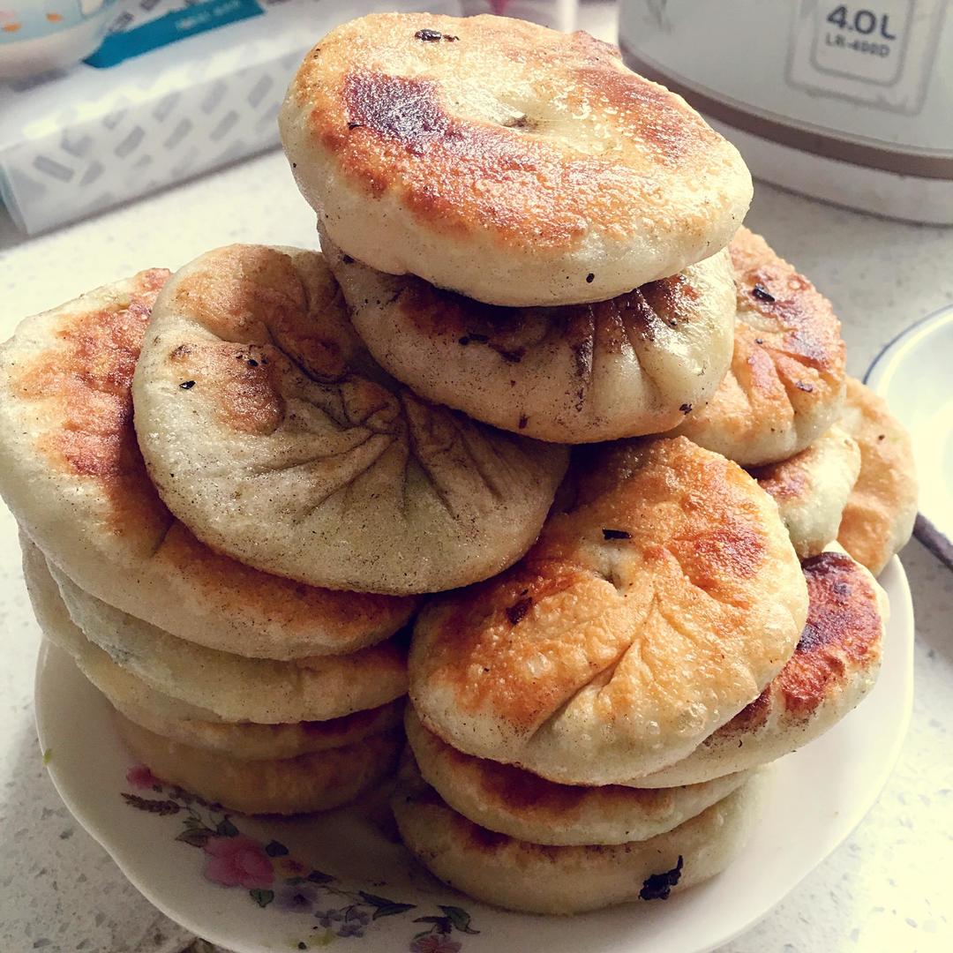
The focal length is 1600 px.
- How far from the camera would you say the golden brown pancake located at (x=504, y=158) is?
[A] 21 centimetres
[B] 33 centimetres
- [B] 33 centimetres
- how long is the golden brown pancake located at (x=504, y=158)
[A] 2 centimetres
[B] 10 centimetres
[C] 22 centimetres
[D] 4 centimetres
- [B] 10 centimetres
